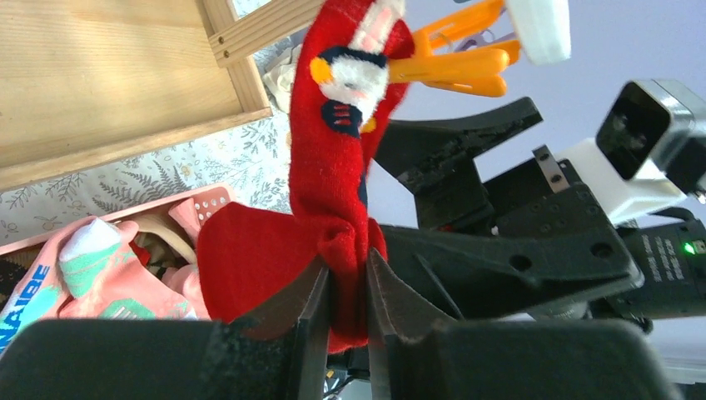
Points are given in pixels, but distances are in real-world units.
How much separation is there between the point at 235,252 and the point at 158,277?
1.021 ft

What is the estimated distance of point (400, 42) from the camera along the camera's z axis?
0.15 m

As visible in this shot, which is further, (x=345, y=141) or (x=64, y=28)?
(x=64, y=28)

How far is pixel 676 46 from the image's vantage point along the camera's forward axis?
0.56 m

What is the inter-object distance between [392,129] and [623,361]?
206 mm

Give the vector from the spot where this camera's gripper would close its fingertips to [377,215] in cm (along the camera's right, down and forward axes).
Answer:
(6.0, 1.1, 76.7)

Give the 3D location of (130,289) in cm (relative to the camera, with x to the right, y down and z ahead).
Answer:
(-23.2, 8.8, 36.6)

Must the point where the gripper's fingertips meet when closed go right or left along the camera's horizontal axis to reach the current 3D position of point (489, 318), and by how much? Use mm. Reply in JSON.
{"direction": "right", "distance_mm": 67}

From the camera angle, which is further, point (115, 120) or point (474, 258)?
point (115, 120)

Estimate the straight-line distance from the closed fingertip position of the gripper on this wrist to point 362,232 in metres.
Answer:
0.02

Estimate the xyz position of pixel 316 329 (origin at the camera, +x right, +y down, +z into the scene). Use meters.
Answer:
(-0.008, 0.027, 0.077)

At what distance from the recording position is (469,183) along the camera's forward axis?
242 millimetres

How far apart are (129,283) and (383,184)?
0.61 metres

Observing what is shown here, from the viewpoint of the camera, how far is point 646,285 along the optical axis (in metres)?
0.21

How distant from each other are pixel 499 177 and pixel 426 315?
18.7 centimetres

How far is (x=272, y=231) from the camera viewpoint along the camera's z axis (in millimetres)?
160

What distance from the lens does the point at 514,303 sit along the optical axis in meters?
0.17

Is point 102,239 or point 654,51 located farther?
point 654,51

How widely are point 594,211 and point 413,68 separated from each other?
11.6 cm

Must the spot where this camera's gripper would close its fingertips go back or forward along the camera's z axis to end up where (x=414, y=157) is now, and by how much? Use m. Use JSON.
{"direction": "forward", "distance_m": 0.095}

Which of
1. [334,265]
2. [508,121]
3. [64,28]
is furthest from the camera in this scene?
[64,28]

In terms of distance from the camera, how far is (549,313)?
0.18 m

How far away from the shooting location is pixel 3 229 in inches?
12.80

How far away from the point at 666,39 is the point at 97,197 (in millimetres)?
843

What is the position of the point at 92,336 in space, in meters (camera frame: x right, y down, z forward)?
(-0.024, 0.012, 0.032)

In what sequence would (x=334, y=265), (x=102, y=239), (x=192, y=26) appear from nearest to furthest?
1. (x=334, y=265)
2. (x=102, y=239)
3. (x=192, y=26)

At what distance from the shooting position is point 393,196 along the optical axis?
0.88m
